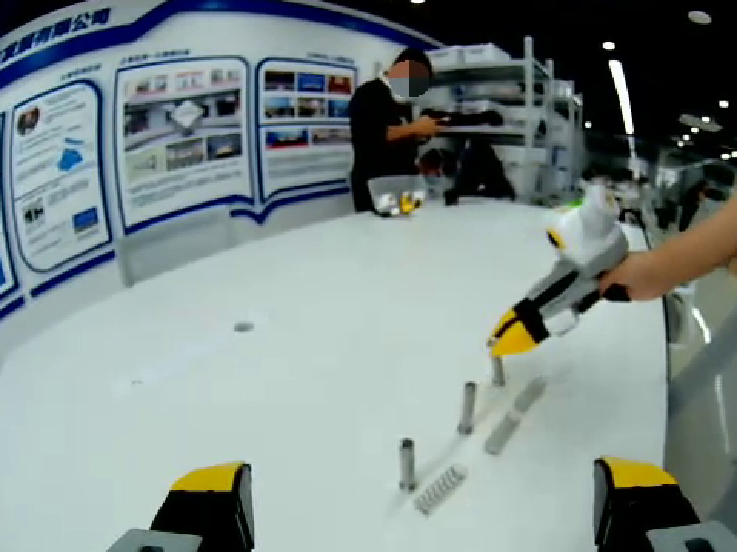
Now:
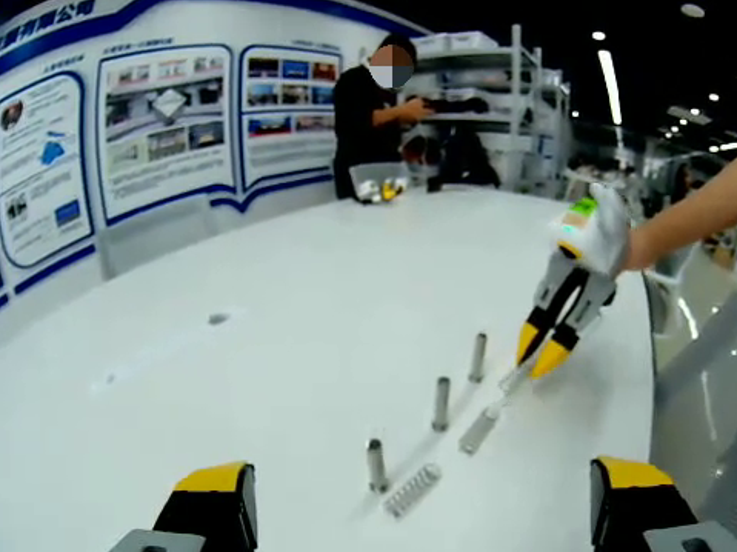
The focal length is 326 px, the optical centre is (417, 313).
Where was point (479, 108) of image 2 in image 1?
[493, 120]
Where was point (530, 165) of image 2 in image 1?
[544, 177]
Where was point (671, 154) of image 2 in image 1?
[684, 163]
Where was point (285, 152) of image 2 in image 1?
[302, 165]
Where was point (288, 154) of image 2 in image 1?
[306, 166]
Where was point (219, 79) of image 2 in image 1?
[236, 91]
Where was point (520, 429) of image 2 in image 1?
[541, 433]
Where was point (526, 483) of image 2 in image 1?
[548, 483]
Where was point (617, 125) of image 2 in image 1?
[630, 135]
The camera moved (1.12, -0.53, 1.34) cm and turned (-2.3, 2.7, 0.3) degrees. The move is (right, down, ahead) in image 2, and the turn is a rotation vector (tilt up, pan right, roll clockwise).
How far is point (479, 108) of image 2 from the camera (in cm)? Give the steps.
Match in image 1: (493, 120)
Lens distortion: too large to triangulate
Depth ≈ 207.7 cm
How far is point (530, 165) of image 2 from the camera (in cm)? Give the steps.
Match in image 1: (544, 177)
Lens distortion: too large to triangulate
Depth ≈ 285.8 cm
